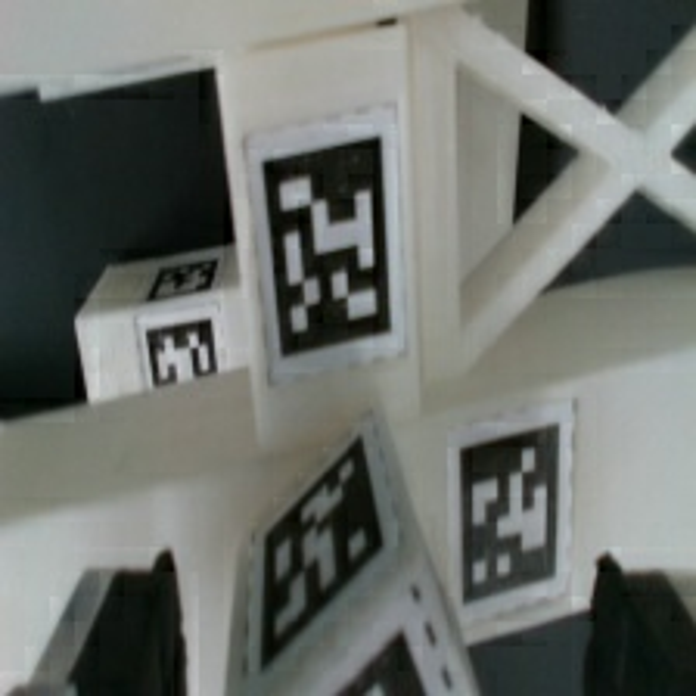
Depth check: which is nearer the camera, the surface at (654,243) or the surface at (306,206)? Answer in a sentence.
The surface at (306,206) is closer to the camera.
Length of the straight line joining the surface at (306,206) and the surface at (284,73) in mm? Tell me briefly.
About 12 mm, straight-line.
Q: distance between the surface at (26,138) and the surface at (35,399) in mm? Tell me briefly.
Somewhere around 55 mm.
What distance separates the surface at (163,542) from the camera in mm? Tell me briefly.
Somewhere near 90 mm.
